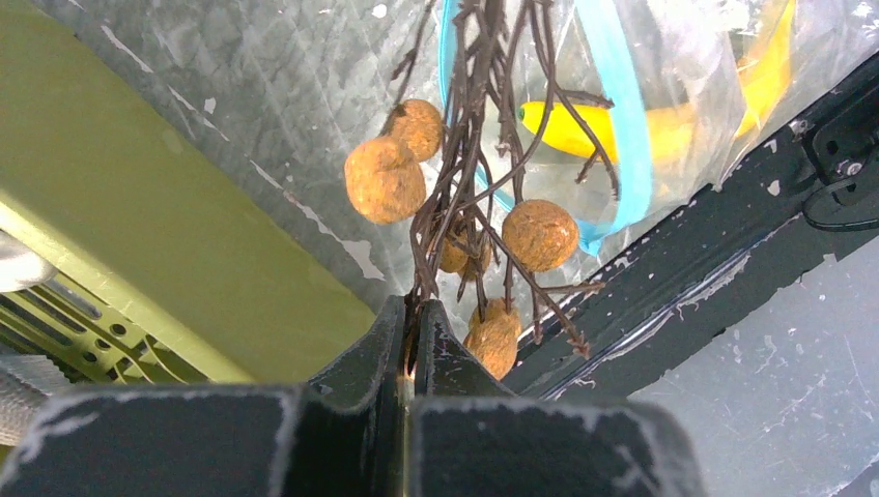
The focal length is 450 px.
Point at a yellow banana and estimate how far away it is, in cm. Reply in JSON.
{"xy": [764, 75], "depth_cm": 25.4}
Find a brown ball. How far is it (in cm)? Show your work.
Pixel: (541, 233)
Edges: (516, 205), (564, 259)
Span in the image = √((564 - 516)² + (259 - 205)²) = 72 px
Real span ≈ 2.2 cm
Depth = focal length · real span / span in the image = 450 · 2.2 / 72 = 13.8 cm
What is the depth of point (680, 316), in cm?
34.1
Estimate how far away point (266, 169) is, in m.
0.278
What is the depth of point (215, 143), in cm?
26.9
